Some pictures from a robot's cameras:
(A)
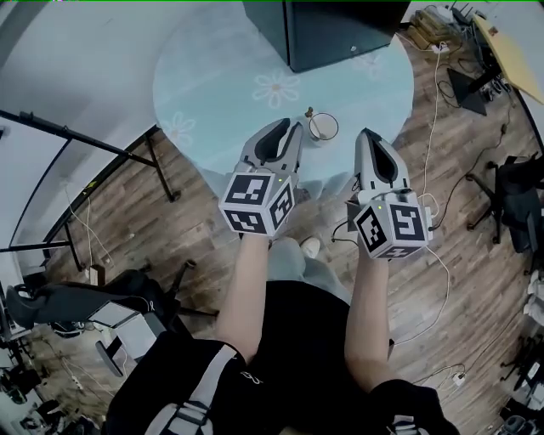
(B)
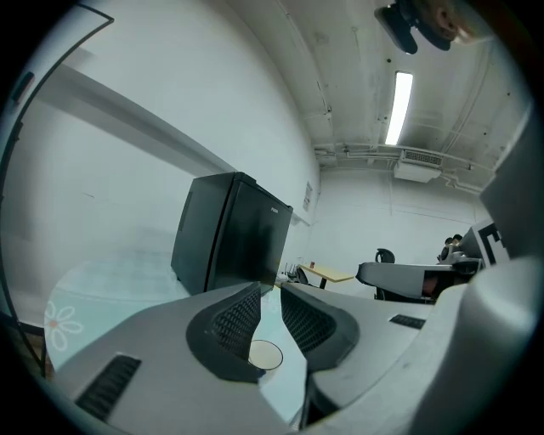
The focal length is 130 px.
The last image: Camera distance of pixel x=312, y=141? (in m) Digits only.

2.44

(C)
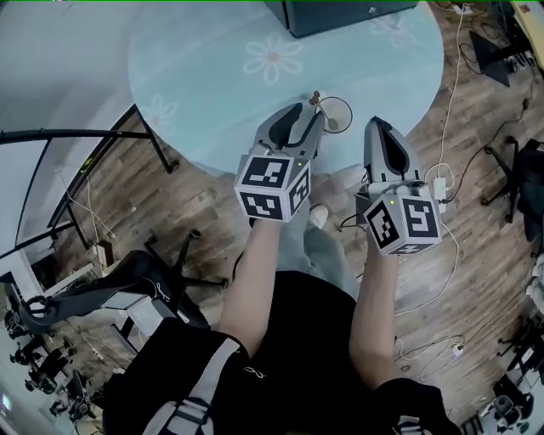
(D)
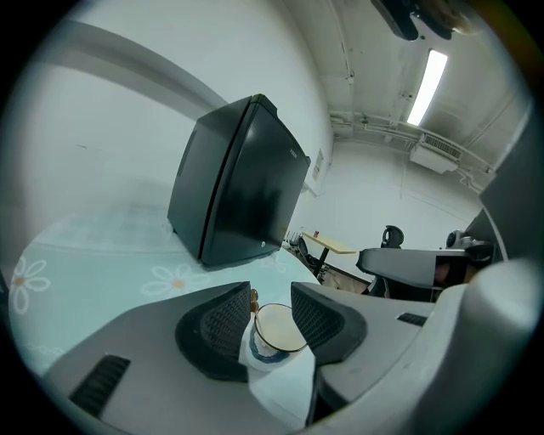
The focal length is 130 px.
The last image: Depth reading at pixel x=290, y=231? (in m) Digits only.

2.46

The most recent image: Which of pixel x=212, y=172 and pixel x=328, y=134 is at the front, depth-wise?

pixel x=212, y=172

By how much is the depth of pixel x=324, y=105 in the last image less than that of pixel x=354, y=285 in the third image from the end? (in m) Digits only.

0.65

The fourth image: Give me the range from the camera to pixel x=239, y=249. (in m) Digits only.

0.37

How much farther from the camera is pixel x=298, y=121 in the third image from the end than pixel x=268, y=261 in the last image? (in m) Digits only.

1.31

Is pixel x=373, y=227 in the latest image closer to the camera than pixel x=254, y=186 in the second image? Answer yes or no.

no

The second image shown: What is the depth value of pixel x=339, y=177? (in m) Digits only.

3.06

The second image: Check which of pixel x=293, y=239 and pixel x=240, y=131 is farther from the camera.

pixel x=293, y=239

